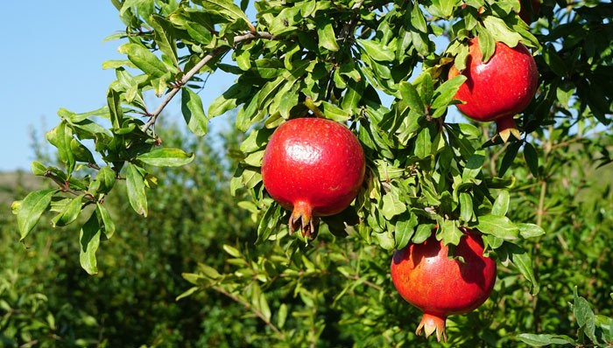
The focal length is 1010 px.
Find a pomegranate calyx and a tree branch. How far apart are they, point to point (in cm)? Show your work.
Pomegranate calyx: pixel (304, 220), depth ≈ 85.7 cm
Tree branch: pixel (199, 68), depth ≈ 91.8 cm
Difference in the image plane ≈ 16.6 cm
Depth difference = 91.8 - 85.7 = 6.1 cm
Total distance = √(difference in the image plane² + depth difference²) = √(16.6² + 6.1²) = 17.7 cm
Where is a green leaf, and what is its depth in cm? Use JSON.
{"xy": [89, 244], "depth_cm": 88.3}
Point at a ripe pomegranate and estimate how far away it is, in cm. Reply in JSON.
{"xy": [313, 170], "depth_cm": 84.2}
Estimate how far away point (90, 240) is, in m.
0.884
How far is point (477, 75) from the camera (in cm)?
91.9
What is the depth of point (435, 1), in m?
0.947
